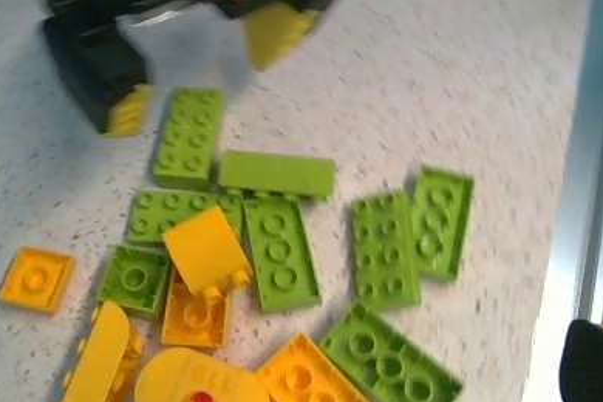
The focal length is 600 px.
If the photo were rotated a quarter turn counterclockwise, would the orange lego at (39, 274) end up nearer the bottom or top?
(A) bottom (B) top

A

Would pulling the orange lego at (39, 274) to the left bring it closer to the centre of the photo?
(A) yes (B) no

B

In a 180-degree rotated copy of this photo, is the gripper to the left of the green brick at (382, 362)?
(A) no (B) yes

A

